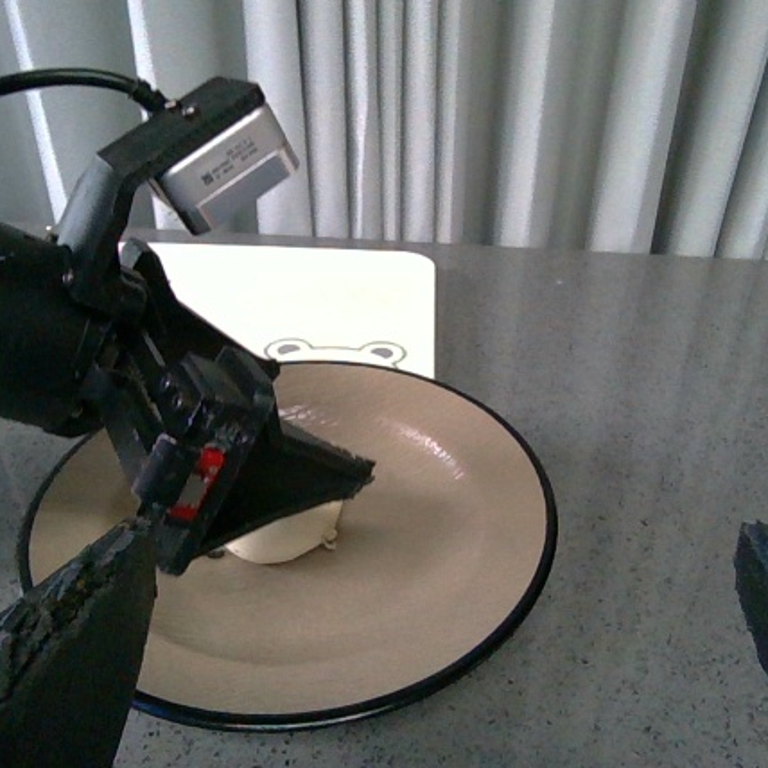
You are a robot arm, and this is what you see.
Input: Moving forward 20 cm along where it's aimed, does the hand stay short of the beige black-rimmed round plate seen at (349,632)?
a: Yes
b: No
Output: b
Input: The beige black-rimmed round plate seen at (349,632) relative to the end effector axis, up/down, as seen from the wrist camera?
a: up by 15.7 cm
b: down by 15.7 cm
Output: b
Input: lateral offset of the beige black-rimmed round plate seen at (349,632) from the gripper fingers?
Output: Left by 1.7 cm
